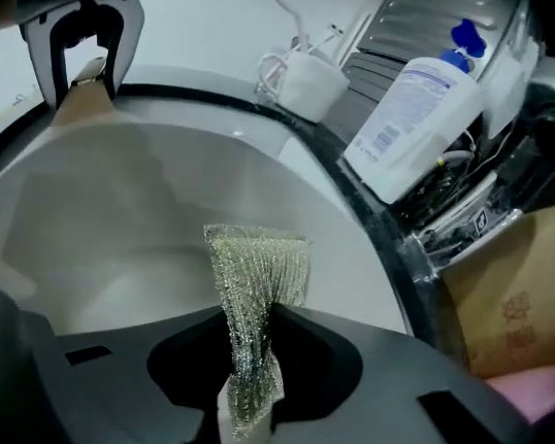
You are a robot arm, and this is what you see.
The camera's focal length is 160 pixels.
- Identify whichever of point [228, 112] and point [395, 316] lies farther from the camera.
= point [228, 112]
- Identify whichever of point [346, 158] and point [205, 165] lies farther from the camera.
= point [346, 158]
- Identify whichever of point [125, 271] and point [173, 114] lies farther from the camera.
= point [173, 114]
- Estimate how far from the lens point [324, 251] is. [inches] Leave out the unit.
= 4.4
